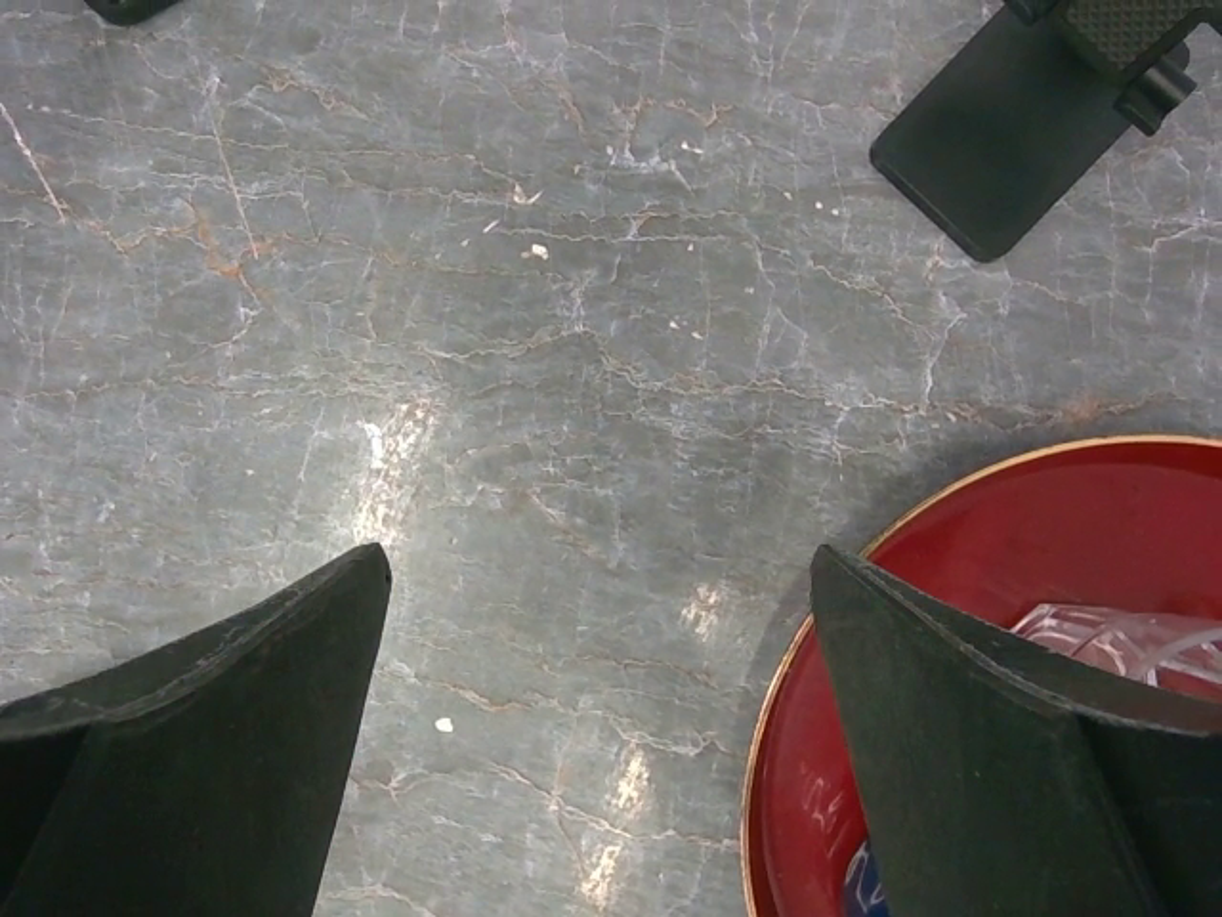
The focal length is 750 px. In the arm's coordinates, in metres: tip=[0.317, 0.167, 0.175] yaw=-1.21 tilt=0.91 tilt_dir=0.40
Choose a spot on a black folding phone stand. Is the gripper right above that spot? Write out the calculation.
Black folding phone stand: pixel (1037, 96)
Where the gripper would land: (622, 527)
Offset right in the image ≈ 0.167 m
Offset up in the image ≈ 0.172 m
Image right, in the arm's axes = (cos(yaw), sin(yaw)) = (cos(-1.21), sin(-1.21)) = (0.353, -0.936)
Image up, in the arm's axes = (-sin(yaw), cos(yaw)) = (0.936, 0.353)
Move = offset right · image right + offset up · image up = 0.167 · (0.353, -0.936) + 0.172 · (0.936, 0.353) = (0.220, -0.096) m
Target = tip + move = (0.317, 0.167) + (0.220, -0.096) = (0.537, 0.071) m
Length of the move = √(0.220² + (-0.096)²) = 0.240 m
Lined up (within 0.02 m)? 0.240 ≥ 0.02, so no
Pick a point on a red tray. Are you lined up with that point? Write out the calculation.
Red tray: pixel (1093, 520)
Where the gripper would land: (622, 527)
Offset right in the image ≈ 0.189 m
Offset up in the image ≈ 0.002 m
Image right, in the arm's axes = (cos(yaw), sin(yaw)) = (cos(-1.21), sin(-1.21)) = (0.353, -0.936)
Image up, in the arm's axes = (-sin(yaw), cos(yaw)) = (0.936, 0.353)
Move = offset right · image right + offset up · image up = 0.189 · (0.353, -0.936) + 0.002 · (0.936, 0.353) = (0.069, -0.176) m
Target = tip + move = (0.317, 0.167) + (0.069, -0.176) = (0.386, -0.009) m
Length of the move = √(0.069² + (-0.176)²) = 0.189 m
Lined up (within 0.02 m)? 0.189 ≥ 0.02, so no
